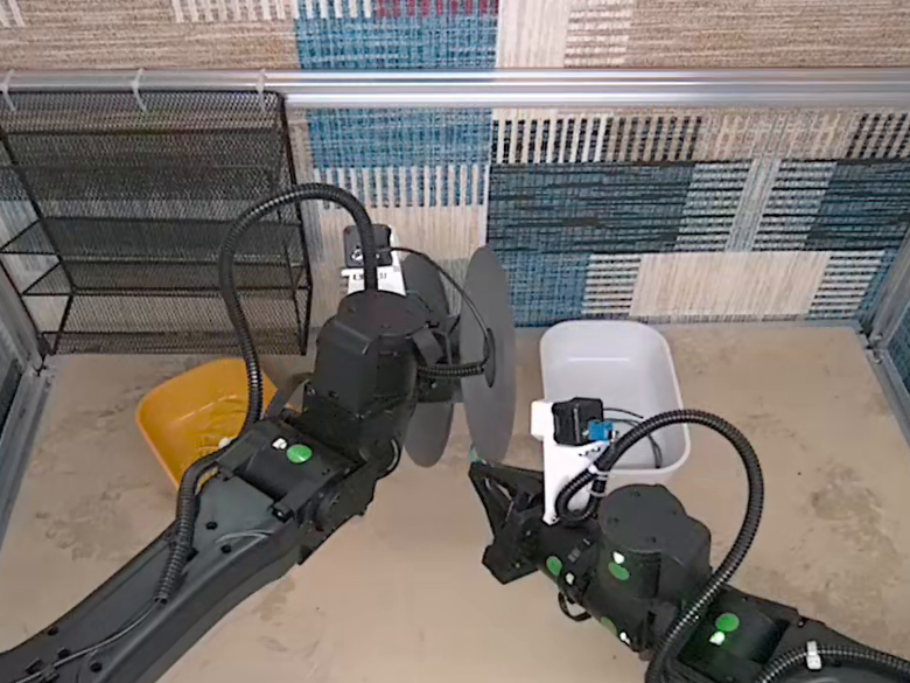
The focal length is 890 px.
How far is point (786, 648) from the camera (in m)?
0.56
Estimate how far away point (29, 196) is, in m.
1.05
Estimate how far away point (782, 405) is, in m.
1.16
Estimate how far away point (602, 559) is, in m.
0.59
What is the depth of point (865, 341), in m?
1.25
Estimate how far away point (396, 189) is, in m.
1.11
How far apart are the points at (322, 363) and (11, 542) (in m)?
0.66
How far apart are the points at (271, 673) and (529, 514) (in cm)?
42.0
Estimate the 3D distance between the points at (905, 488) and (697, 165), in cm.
47.1
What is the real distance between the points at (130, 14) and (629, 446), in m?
0.69
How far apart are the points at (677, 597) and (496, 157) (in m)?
0.68
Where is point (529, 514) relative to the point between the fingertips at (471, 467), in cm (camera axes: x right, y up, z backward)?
3.7, -2.9, 9.7
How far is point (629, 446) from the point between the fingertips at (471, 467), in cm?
15.5
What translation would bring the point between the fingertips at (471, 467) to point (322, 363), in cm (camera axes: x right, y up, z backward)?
-10.4, 7.6, 18.7
